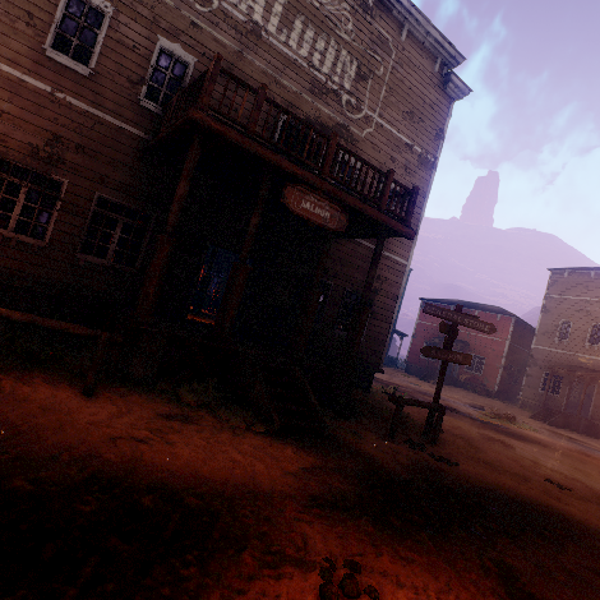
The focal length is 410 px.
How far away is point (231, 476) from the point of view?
455 cm

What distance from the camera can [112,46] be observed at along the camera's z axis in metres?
8.68

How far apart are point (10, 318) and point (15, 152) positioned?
4.65 m

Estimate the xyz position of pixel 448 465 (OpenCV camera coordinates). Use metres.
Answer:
(2.87, 3.21, 8.30)

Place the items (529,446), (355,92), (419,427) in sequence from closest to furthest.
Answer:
1. (419,427)
2. (355,92)
3. (529,446)

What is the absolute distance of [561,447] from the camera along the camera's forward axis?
1726 cm

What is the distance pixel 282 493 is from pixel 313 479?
78 cm

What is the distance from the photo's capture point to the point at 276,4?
1088 centimetres

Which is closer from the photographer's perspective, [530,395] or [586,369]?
[586,369]

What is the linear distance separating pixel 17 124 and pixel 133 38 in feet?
10.7

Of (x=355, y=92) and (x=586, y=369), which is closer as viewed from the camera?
(x=355, y=92)

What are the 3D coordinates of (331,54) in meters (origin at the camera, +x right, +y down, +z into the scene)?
(0.91, -7.44, 12.16)

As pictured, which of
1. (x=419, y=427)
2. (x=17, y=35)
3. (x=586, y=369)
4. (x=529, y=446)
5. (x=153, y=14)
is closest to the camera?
(x=17, y=35)

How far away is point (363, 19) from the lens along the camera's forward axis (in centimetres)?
1269

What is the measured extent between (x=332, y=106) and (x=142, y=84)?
5.76 m

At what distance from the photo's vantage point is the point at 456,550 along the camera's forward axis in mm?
4574

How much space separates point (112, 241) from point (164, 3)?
5753 mm

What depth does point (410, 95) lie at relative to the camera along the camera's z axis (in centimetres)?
1431

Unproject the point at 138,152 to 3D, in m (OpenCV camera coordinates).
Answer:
(-3.83, -3.49, 9.31)

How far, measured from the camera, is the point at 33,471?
11.2 feet

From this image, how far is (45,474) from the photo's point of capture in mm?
3401

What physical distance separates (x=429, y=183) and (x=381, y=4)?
241 inches

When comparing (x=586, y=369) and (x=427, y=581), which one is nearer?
(x=427, y=581)
